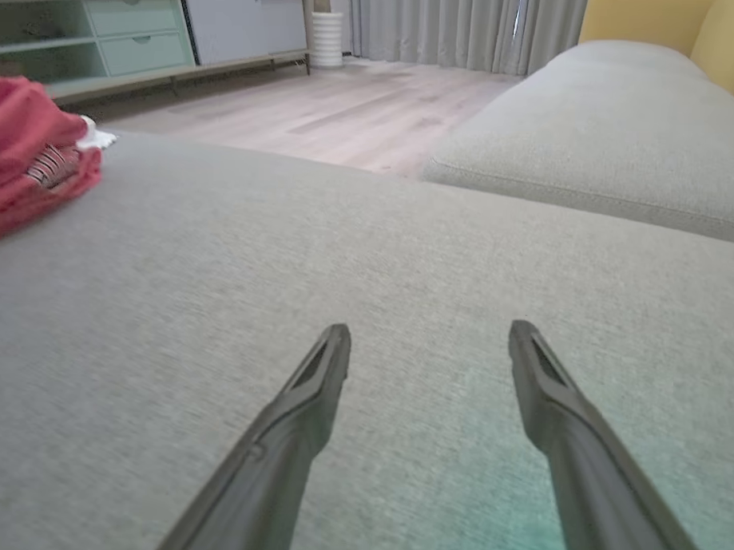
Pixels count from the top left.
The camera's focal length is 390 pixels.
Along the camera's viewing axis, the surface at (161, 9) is 1977 mm out.
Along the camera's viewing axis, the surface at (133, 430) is 135 mm out.
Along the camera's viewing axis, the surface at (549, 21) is 2899 mm out.
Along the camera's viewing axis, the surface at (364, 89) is 2534 mm out.
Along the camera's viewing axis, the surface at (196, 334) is 169 mm out.
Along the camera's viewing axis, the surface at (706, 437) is 112 mm out.
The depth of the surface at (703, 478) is 102 mm.
